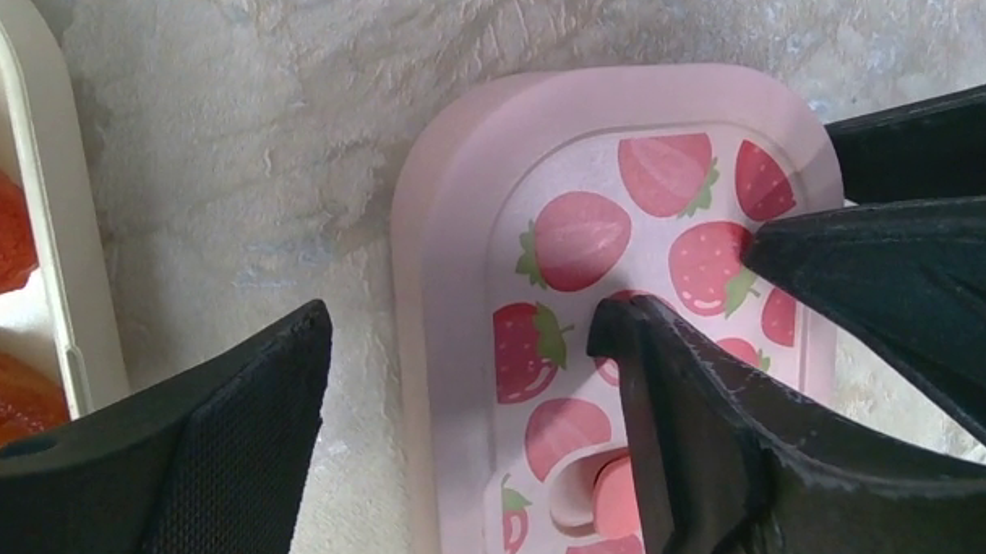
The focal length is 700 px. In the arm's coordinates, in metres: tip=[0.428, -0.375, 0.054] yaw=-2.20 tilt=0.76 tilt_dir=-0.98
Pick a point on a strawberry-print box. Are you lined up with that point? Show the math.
Strawberry-print box: at (597, 178)
Going straight down, the gripper lands at: (482, 306)
Gap right in the picture ≈ 0.021 m
Gap up in the picture ≈ 0.028 m
Picture right, in the arm's axes = (cos(yaw), sin(yaw)) = (cos(-2.20), sin(-2.20)) = (-0.589, -0.808)
Picture up, in the arm's axes = (-sin(yaw), cos(yaw)) = (0.808, -0.589)
Move = gap right × picture right + gap up × picture up = 0.021 × (-0.589, -0.808) + 0.028 × (0.808, -0.589) = (0.010, -0.033) m
Target = tip + move = (0.428, -0.375) + (0.010, -0.033) = (0.438, -0.408) m
Length of the move = √(0.010² + (-0.033)²) = 0.034 m
Lined up (within 0.02 m)? 0.034 ≥ 0.02, so no
